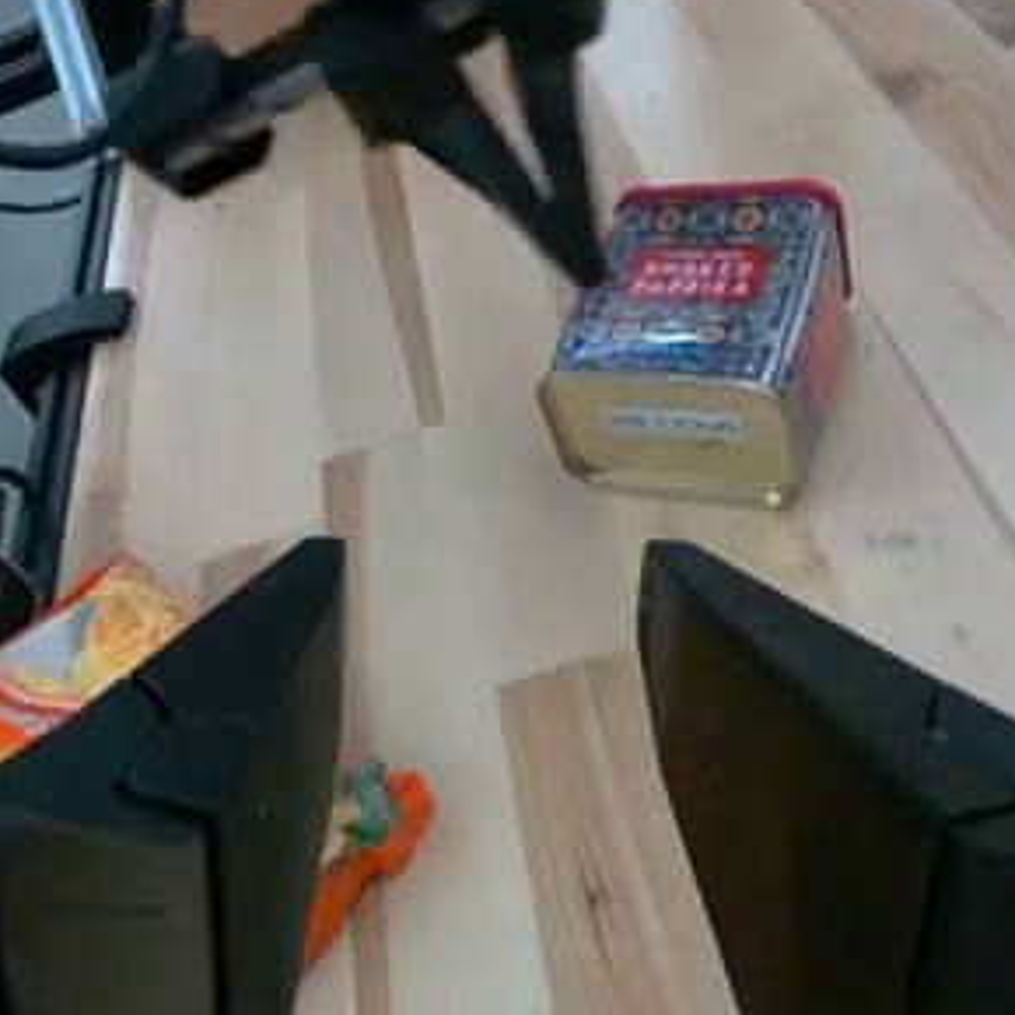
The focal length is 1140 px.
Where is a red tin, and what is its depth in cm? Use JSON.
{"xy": [701, 334], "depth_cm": 29.7}
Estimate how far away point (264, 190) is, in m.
0.518
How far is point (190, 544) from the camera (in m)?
0.377
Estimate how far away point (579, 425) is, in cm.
31.7
